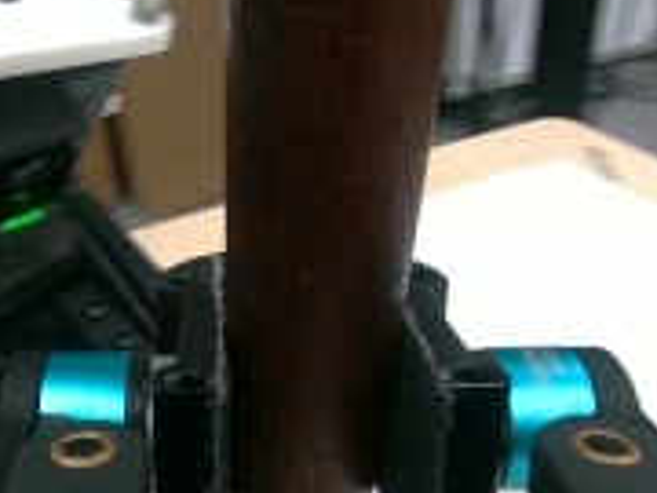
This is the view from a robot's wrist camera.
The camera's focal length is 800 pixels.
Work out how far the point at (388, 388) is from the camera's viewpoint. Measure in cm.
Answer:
9.1cm
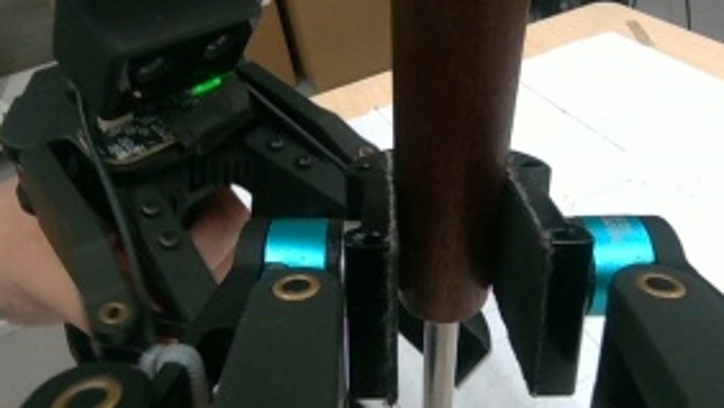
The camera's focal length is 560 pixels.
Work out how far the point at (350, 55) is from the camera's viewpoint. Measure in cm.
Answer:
187.9cm
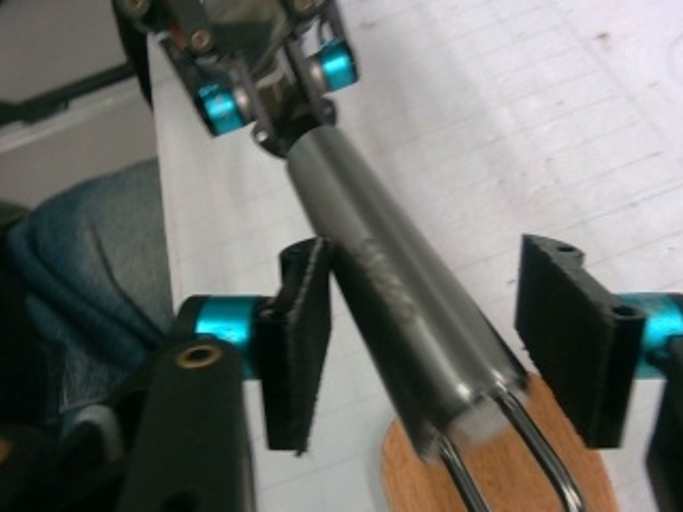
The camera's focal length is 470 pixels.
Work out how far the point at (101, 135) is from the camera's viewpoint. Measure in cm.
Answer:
133.2cm
